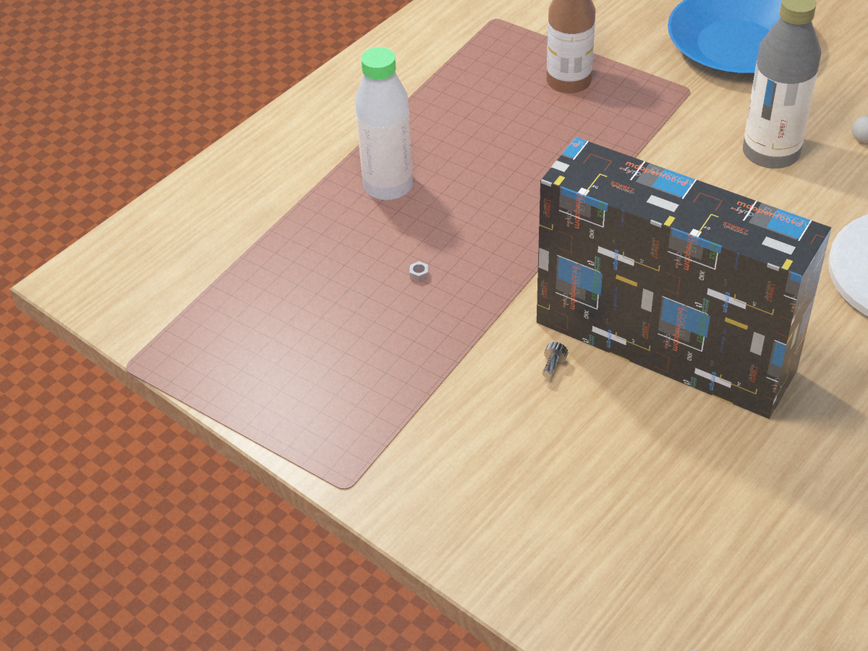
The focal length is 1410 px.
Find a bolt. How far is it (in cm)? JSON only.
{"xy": [554, 356], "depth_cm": 117.3}
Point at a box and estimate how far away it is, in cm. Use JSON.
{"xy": [676, 274], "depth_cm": 108.3}
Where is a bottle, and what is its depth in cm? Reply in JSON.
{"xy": [783, 87], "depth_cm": 127.0}
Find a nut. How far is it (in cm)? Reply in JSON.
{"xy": [419, 267], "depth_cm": 126.0}
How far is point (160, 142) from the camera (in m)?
2.86
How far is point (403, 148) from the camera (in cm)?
129.2
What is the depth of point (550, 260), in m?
1.15
